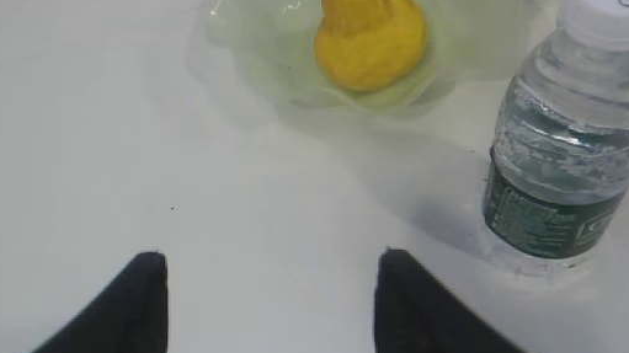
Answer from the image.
Prompt: What is the projected distance from the fingertips to the pear along the approach direction, in cm?
Response: 27.3

Prompt: For this frame, decide whether the end effector is aligned with the pear to within 3 centimetres.
Response: No

